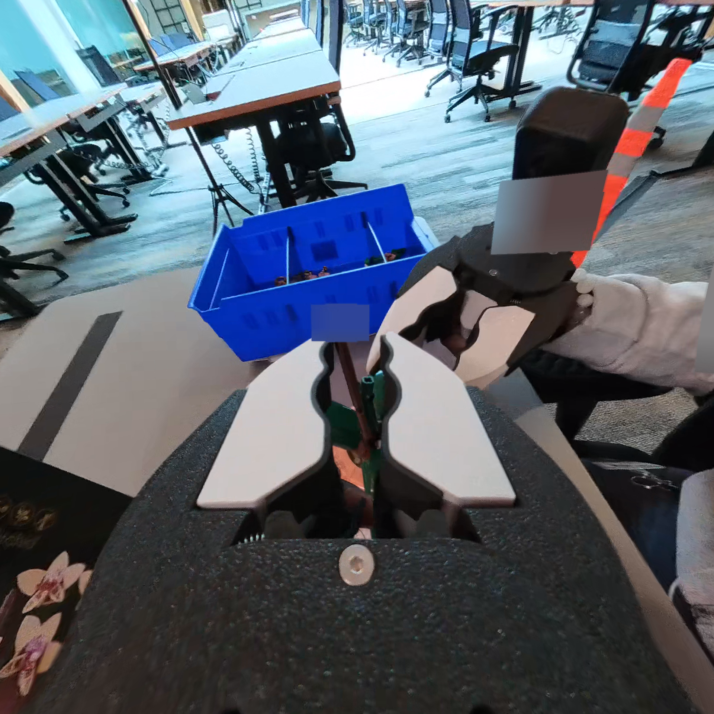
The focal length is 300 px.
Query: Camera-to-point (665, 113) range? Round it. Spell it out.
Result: Seven feet
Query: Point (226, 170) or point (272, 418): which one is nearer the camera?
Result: Point (272, 418)
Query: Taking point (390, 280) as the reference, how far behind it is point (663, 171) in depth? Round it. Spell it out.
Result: Five feet
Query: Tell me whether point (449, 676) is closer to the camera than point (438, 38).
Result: Yes
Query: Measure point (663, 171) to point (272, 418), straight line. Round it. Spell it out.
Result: Nine feet
